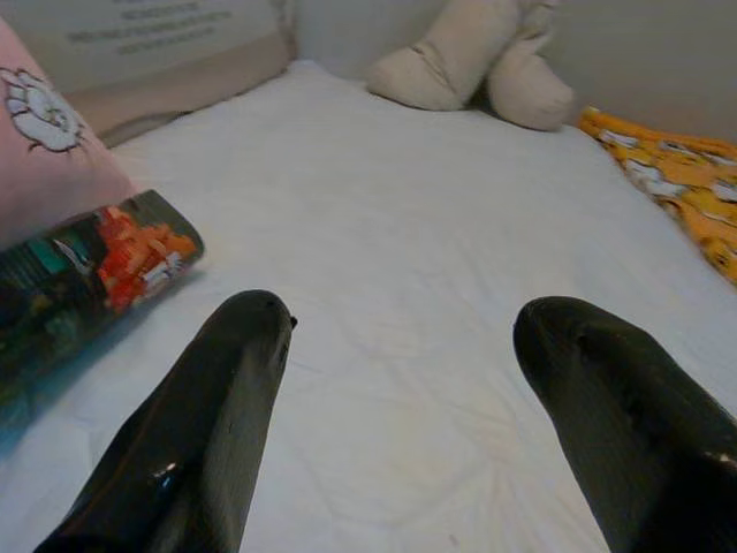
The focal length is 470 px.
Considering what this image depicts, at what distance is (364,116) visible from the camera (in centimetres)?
87.7

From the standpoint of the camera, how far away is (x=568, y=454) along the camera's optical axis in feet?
0.284

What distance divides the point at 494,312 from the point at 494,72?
747 mm

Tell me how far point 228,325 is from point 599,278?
53.0 cm

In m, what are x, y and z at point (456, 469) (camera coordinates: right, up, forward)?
(0.055, -0.123, 0.293)

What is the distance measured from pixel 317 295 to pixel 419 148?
473 mm

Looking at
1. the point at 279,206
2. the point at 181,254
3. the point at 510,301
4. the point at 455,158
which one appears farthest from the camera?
the point at 455,158

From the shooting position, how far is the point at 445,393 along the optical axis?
1.127 ft

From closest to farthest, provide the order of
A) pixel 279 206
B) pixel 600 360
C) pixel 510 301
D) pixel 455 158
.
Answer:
pixel 600 360 → pixel 510 301 → pixel 279 206 → pixel 455 158

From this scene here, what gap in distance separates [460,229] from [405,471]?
0.345m

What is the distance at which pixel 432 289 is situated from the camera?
0.453m

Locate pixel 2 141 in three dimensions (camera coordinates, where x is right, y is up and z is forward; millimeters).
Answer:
(-260, 94, 329)

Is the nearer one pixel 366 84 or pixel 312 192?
pixel 312 192

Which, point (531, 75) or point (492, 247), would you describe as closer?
point (492, 247)

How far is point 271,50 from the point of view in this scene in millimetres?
988

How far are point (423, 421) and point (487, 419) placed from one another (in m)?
0.048

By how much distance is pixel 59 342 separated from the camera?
285 mm

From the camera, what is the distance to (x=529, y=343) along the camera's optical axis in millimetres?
97

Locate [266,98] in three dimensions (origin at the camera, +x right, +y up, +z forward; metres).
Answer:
(-0.196, 0.332, 0.883)

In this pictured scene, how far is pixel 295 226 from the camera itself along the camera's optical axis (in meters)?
0.508

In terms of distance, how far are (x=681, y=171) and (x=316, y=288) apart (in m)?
0.845

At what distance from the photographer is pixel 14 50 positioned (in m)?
0.369
